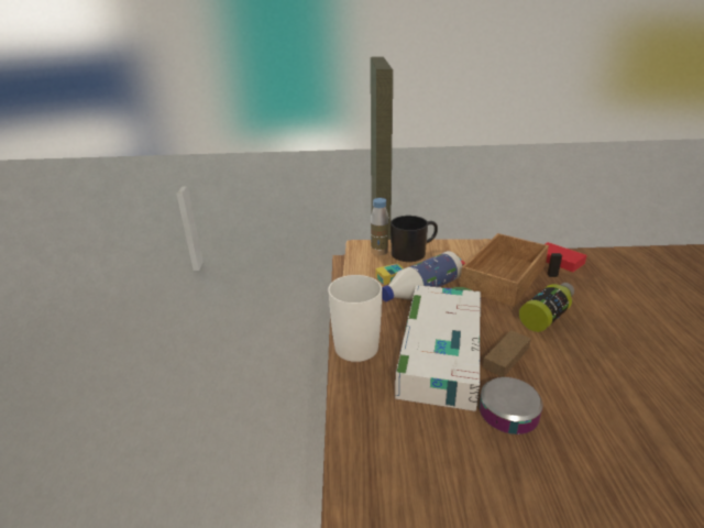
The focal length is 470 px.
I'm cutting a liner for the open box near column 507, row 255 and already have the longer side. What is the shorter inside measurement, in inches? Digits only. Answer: 4.2
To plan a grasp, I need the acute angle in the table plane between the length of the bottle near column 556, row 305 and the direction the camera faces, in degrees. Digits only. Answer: 47
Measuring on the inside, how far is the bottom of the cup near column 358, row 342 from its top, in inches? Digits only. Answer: 4.6
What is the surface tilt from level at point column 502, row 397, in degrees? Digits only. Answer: 0
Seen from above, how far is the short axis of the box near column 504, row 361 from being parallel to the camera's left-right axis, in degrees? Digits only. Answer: 43
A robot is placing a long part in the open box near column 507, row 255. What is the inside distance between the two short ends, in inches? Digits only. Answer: 7.3
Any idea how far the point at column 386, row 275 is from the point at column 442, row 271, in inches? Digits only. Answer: 4.7
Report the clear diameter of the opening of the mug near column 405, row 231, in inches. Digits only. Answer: 3.2
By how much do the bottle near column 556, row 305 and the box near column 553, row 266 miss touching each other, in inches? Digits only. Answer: 3.4
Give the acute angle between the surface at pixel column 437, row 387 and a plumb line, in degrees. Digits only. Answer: 0
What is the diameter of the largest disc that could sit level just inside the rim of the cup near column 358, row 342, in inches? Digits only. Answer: 3.3
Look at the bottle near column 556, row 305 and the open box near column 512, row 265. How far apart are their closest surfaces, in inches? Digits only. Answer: 1.3
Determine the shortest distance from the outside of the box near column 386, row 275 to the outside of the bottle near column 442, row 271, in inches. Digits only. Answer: 0.9
